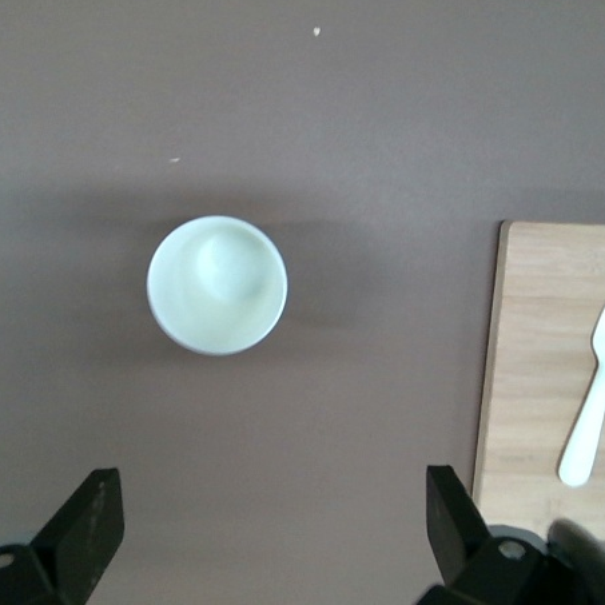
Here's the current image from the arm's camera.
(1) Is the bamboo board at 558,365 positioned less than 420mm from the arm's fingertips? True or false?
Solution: True.
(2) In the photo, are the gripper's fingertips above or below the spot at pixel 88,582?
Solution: Above.
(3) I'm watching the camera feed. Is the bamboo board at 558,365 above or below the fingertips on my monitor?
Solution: Above.
